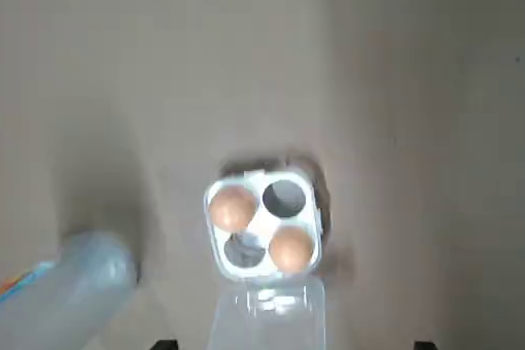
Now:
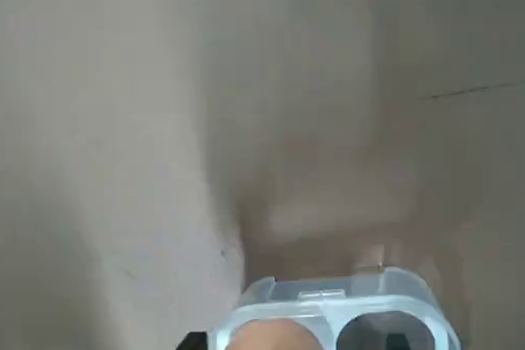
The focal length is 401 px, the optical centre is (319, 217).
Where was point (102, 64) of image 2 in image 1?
[151, 69]
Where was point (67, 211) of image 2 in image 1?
[131, 142]
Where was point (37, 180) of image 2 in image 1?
[116, 126]
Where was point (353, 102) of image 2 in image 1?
[269, 87]
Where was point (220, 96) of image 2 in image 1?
[208, 84]
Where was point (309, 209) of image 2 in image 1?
[251, 138]
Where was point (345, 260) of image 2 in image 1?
[269, 163]
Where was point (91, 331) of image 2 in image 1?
[141, 207]
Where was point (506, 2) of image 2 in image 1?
[332, 44]
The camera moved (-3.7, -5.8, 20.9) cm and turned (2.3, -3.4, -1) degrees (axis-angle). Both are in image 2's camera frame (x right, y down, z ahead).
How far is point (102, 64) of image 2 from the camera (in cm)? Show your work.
In image 1: (151, 69)
Lens distortion: small
With the camera's turn undone = (151, 69) rotated by (-2.3, 3.4, 1) degrees = (183, 87)
Parallax in x = 183 - 102 = 81 px
Pixels from centre = 183 - 319 = -136 px
Depth = (focal length * move right - pixels from centre * move ahead) / parallax = (401 * (-3.7) - (-136) * 20.9) / 81 = (-1483.7 - (-2842.4)) / 81 = 1358.7 / 81 = 16.8 cm
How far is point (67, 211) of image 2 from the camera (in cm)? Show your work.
In image 1: (131, 142)
Lens distortion: small
With the camera's turn undone = (131, 142) rotated by (-2.3, 3.4, 1) degrees = (162, 157)
Parallax in x = 162 - 67 = 95 px
Pixels from centre = 162 - 319 = -157 px
Depth = (focal length * move right - pixels from centre * move ahead) / parallax = (401 * (-3.7) - (-157) * 20.9) / 95 = (-1483.7 - (-3281.3)) / 95 = 1797.6 / 95 = 18.9 cm
